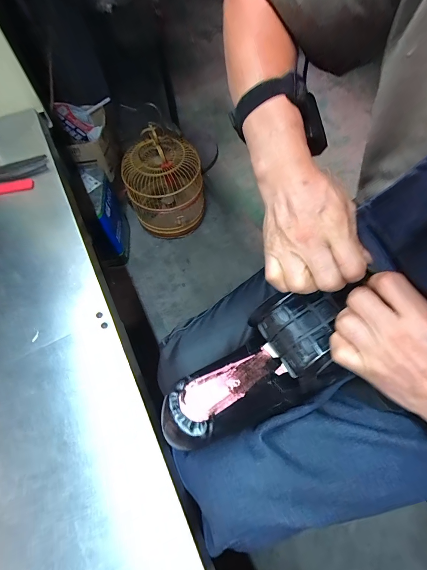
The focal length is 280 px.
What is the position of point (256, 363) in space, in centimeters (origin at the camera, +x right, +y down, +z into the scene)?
(4.9, 8.9, 31.7)

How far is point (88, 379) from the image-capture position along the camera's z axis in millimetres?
393

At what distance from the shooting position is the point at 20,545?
314 mm

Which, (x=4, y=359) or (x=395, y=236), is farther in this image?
(x=4, y=359)

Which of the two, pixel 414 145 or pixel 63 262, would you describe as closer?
pixel 414 145

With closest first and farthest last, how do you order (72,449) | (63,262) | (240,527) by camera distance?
1. (240,527)
2. (72,449)
3. (63,262)

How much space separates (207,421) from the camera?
0.269m

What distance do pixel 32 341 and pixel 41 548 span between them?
24.7cm

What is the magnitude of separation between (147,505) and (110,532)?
4.5cm

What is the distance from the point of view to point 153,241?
1406 mm

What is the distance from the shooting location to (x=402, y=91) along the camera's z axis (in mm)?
202

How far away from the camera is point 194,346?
15.19 inches

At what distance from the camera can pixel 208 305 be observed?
1263mm

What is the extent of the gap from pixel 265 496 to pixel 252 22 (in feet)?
1.578

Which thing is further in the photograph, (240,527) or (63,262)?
(63,262)

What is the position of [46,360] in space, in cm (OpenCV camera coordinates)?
(-24.2, 10.8, 40.6)

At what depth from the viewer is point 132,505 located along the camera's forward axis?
33.2 centimetres

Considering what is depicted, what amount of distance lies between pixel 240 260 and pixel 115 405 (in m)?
1.009

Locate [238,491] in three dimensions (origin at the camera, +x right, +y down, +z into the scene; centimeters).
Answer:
(2.5, 21.0, 28.6)

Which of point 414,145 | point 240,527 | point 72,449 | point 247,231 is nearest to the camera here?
point 414,145

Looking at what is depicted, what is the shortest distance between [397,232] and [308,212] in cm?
8.1

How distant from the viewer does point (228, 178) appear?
5.238 ft

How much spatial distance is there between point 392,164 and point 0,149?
2.755ft
